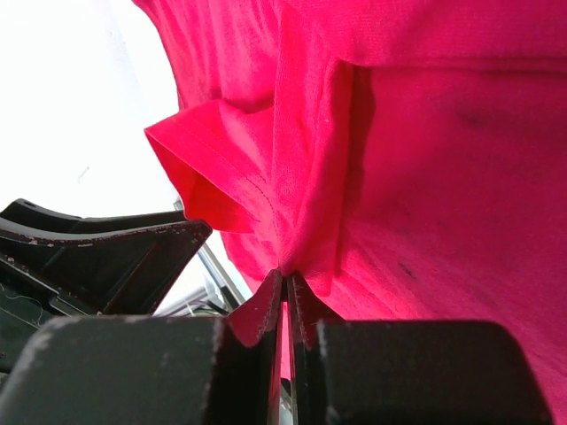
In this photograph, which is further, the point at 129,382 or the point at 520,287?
the point at 520,287

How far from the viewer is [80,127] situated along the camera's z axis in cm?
49.7

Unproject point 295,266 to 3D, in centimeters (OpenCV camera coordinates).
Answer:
(0.4, 2.2, 14.8)

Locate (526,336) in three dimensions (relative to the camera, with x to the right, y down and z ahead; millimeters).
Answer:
(68, 34, 97)

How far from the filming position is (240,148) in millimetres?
184

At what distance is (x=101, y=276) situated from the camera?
8.00 inches

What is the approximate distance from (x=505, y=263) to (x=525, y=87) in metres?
0.046

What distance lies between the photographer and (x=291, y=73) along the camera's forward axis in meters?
0.129

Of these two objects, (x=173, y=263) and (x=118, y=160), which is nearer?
(x=173, y=263)

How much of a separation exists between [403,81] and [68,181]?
56.7cm

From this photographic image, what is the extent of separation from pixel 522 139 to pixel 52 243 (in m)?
0.209

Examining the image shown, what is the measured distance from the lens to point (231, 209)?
22.9cm

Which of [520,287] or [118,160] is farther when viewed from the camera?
[118,160]

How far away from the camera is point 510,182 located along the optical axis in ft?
0.269

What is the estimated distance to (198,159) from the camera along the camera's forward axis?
0.188 meters

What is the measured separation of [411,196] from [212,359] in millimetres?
92

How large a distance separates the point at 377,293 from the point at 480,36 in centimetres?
10.4

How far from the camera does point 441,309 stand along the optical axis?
12.1 cm

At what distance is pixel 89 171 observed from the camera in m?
0.541

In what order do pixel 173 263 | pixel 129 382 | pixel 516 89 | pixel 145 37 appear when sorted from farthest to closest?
pixel 145 37, pixel 173 263, pixel 516 89, pixel 129 382

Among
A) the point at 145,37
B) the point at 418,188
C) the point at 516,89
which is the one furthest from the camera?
the point at 145,37

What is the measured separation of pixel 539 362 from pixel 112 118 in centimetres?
56.2

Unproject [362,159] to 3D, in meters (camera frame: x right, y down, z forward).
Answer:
(0.027, -0.019, 0.122)
